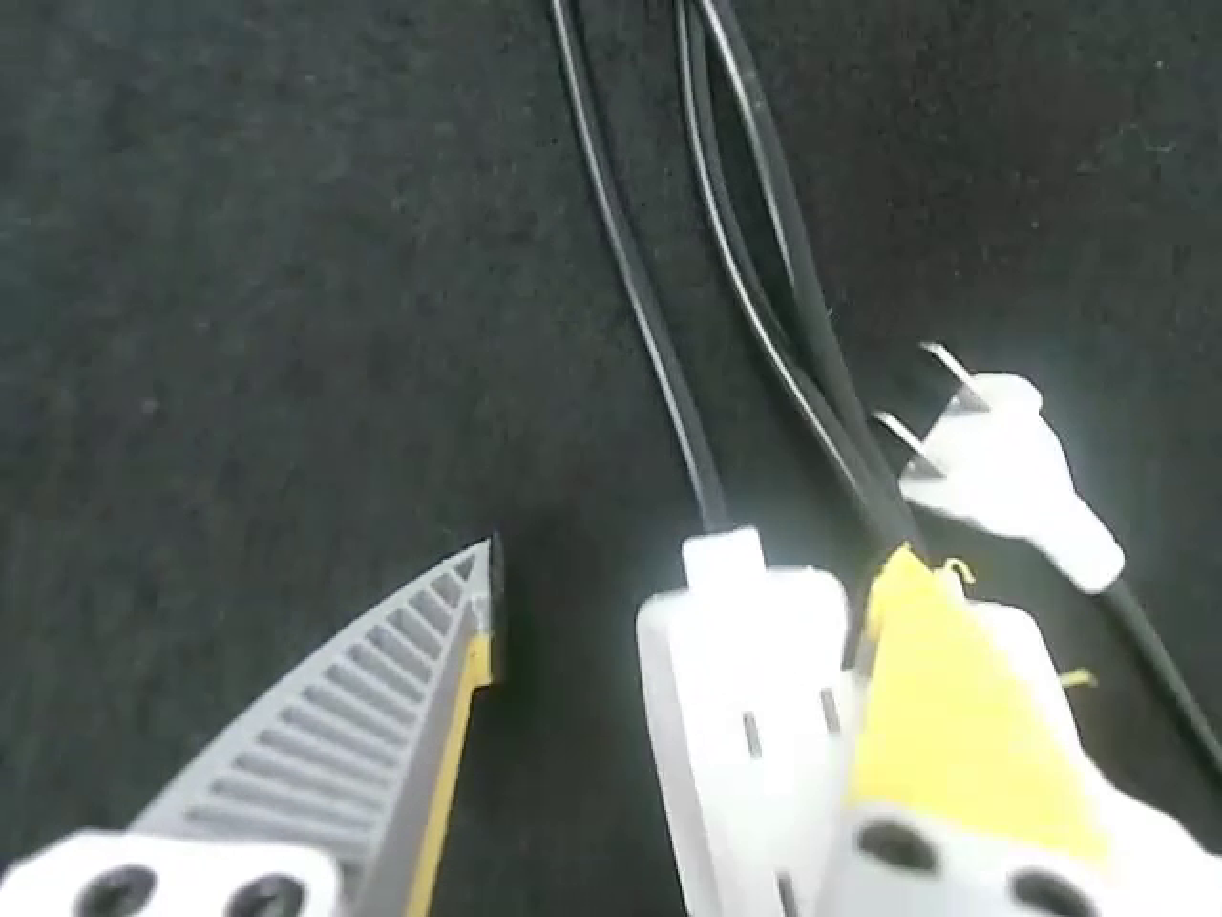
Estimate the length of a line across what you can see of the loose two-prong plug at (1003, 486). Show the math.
Actual span ≈ 1.9 cm
Edge pixels: (981, 530), (1041, 415)
Apparent span = sqrt((1041 - 981)^2 + (530 - 415)^2) = 130 px
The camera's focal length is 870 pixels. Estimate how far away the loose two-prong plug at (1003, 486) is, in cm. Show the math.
Distance = focal length * actual span / apparent span = 870 * 1.9 / 130 = 12.7 cm
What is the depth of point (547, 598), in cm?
12.3
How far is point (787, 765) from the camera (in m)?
0.10
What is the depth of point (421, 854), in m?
0.09
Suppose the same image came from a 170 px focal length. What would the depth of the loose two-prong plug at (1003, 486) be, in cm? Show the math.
Distance = focal length * actual span / apparent span = 170 * 1.9 / 130 = 2.5 cm
